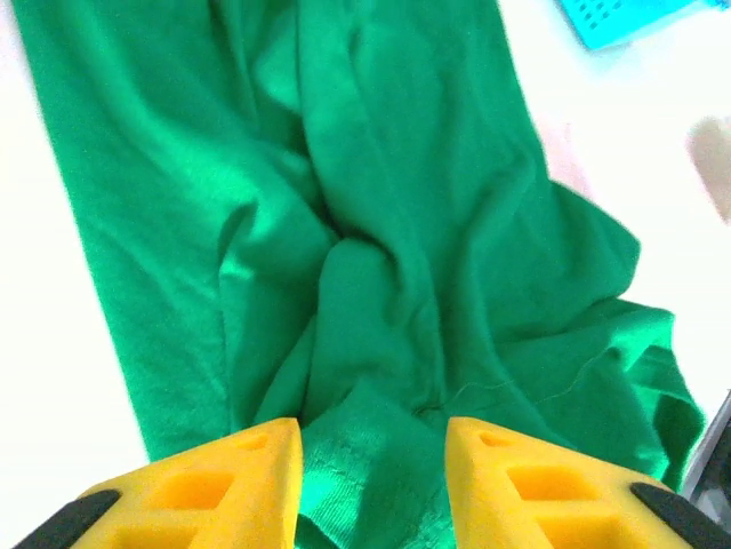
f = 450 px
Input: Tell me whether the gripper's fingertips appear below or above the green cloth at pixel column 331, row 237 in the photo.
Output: In the photo, the gripper's fingertips are below the green cloth at pixel column 331, row 237.
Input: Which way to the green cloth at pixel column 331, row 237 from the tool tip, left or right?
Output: Confirmed: left.
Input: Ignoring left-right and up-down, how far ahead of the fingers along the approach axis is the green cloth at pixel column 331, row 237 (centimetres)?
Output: 10.4 centimetres ahead.
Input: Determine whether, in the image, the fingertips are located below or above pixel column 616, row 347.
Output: In the image, the fingertips are below pixel column 616, row 347.
